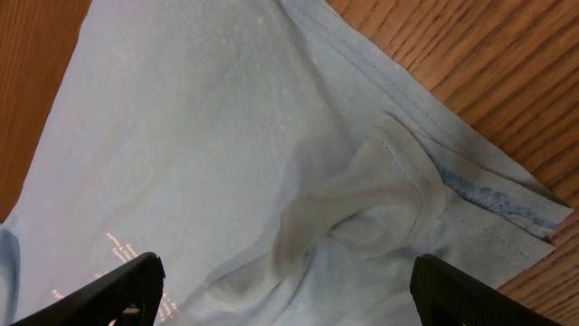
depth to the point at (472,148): 0.141 m
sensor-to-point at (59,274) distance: 0.318 m
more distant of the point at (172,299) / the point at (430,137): The point at (172,299)
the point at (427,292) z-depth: 0.086 m
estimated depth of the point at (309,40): 0.169 m
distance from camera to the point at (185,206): 0.225 m
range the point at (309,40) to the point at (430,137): 0.085 m
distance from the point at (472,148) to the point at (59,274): 0.404 m
